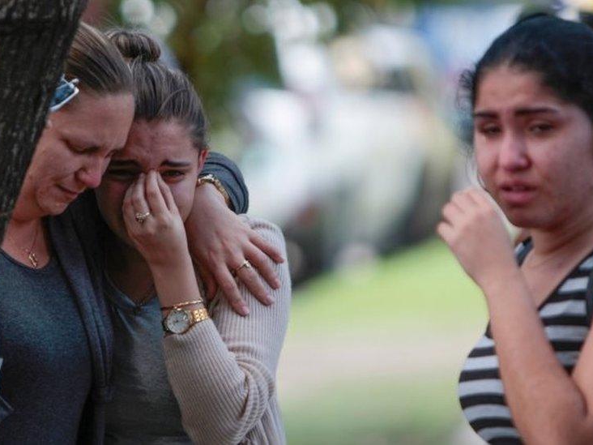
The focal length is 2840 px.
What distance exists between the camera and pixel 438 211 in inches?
726

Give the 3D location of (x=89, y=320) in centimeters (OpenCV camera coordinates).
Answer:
(-38, 18, 519)

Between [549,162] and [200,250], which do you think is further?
[200,250]

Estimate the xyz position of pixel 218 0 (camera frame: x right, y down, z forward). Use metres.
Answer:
(-0.39, -1.10, 14.11)

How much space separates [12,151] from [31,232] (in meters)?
1.39

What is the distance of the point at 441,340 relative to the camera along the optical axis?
1834 centimetres

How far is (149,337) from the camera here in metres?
5.54

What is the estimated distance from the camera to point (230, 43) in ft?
46.2

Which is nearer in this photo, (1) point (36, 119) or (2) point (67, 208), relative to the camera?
(1) point (36, 119)

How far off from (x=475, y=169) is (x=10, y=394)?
103 centimetres

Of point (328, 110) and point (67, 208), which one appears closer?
point (67, 208)

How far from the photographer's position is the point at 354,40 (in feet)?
55.7

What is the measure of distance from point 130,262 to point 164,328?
0.44 metres

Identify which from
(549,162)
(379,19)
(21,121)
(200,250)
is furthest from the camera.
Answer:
(379,19)

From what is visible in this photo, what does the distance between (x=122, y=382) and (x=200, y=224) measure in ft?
1.61

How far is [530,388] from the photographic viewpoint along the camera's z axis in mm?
4461

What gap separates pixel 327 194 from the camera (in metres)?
18.6

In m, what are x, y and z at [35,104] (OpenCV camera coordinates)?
(-0.36, -0.16, 3.93)

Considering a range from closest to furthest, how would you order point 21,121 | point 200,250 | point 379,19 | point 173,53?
point 21,121 → point 200,250 → point 173,53 → point 379,19

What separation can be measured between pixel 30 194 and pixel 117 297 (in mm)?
521

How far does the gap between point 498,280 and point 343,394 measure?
43.9ft

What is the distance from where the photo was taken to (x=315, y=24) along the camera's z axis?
14330 millimetres

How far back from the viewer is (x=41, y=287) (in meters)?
5.17
